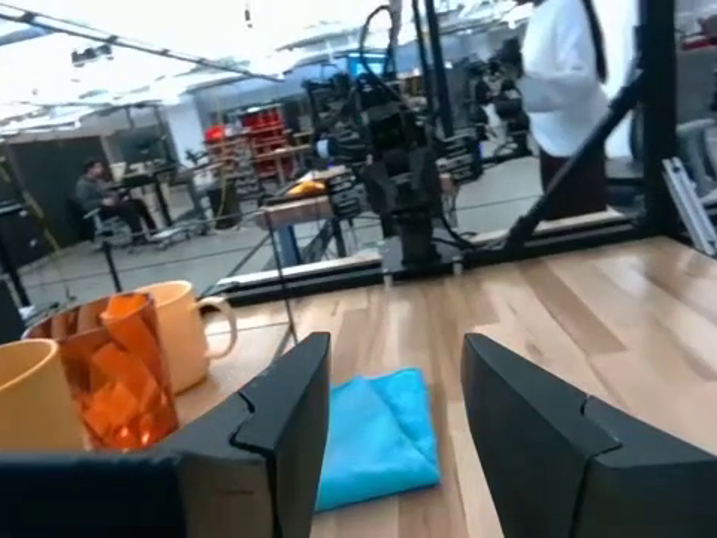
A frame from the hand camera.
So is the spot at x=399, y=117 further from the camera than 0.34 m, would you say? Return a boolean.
True
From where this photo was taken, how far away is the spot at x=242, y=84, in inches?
206.1 in.
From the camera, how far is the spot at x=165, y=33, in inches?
199.8 in.
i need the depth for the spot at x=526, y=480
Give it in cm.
7.5 cm.
